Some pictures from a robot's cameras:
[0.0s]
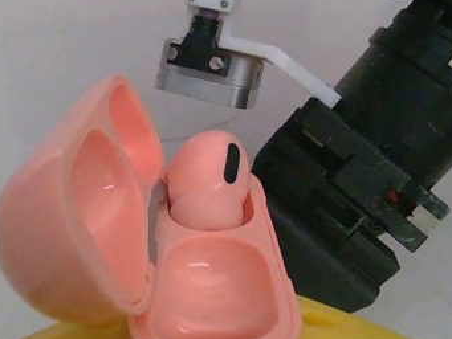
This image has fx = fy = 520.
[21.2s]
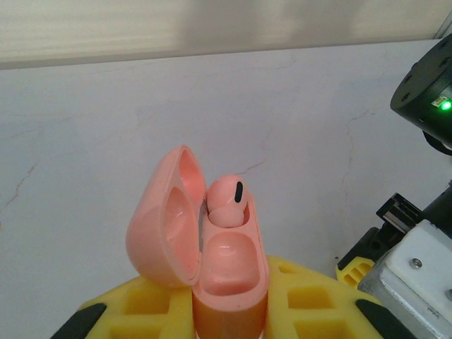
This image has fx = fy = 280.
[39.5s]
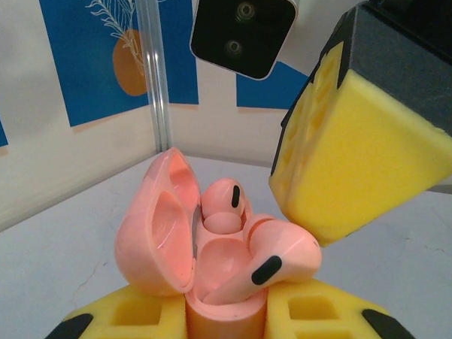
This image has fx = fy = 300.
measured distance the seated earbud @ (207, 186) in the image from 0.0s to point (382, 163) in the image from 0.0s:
10.3 centimeters
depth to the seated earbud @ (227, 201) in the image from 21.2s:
9.5 centimeters
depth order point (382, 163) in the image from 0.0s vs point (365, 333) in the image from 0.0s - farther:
Point (382, 163) in the image from 0.0s
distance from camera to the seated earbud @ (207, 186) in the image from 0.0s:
8.7 centimeters
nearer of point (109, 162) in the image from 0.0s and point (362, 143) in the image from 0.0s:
Point (109, 162) in the image from 0.0s
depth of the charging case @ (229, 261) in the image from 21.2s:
7.9 centimeters
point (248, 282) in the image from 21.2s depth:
7.3 centimeters
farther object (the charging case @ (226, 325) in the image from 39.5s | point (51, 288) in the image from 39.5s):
Point (51, 288) in the image from 39.5s
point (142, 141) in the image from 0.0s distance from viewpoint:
9.7 centimeters
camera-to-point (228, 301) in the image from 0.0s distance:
7.3 centimeters
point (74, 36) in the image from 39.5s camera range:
59.5 centimeters
